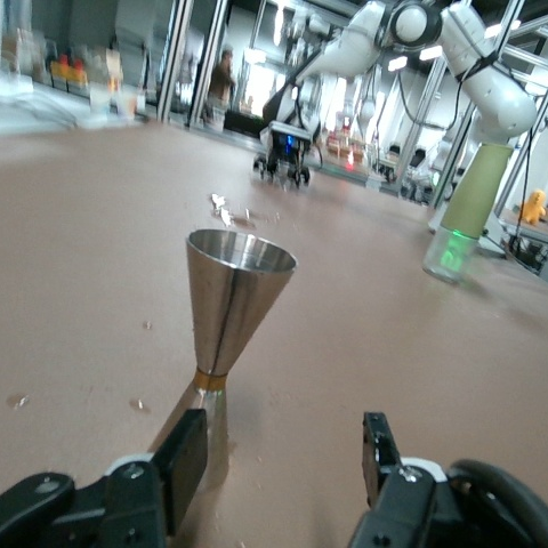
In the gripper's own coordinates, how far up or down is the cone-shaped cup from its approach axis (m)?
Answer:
up by 0.065 m
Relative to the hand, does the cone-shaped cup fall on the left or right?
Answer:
left
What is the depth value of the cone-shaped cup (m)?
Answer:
approximately 0.166 m
